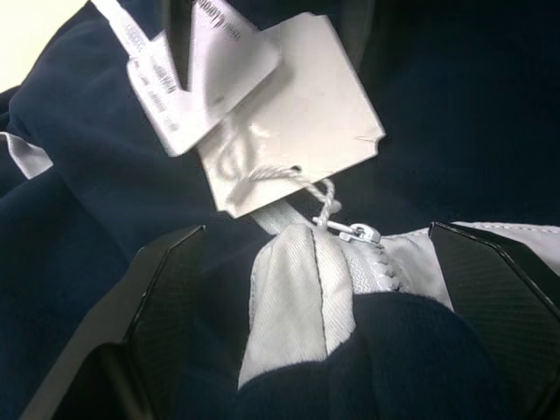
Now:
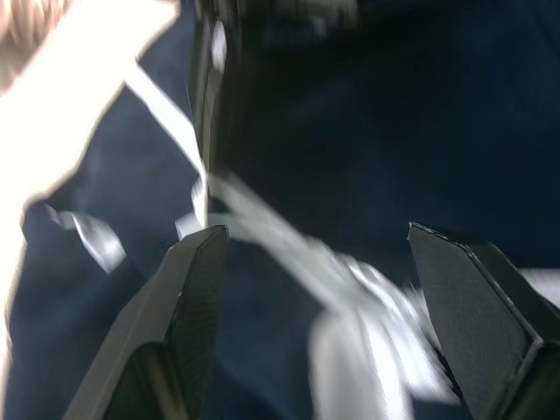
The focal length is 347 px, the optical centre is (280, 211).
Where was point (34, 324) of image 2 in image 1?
out of view
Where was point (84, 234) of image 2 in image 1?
[18, 153]
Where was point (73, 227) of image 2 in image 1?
[5, 143]
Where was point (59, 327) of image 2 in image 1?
out of view
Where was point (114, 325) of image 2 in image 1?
on the gripper
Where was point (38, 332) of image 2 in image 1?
out of view
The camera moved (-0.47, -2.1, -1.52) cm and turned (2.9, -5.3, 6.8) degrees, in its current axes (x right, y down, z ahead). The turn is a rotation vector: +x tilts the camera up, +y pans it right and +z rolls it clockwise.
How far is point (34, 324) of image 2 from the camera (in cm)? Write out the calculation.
In image 1: out of view, so can't triangulate
Depth ≈ 19.4 cm
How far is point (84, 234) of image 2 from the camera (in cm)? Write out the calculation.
In image 1: (18, 153)
Lens distortion: small
With the camera's turn undone = (18, 153) rotated by (-2.9, 5.3, -6.8) degrees = (63, 201)
Parallax in y = 201 - 234 = -33 px
Pixels from centre = 201 - 211 = -10 px
Depth = (focal length · move down - pixels from centre · move ahead) / parallax = (347 · (-2.1) - (-10) · (-1.52)) / (-33) = (-728.7 - 15.2) / (-33) = -743.9 / (-33) = 22.5 cm
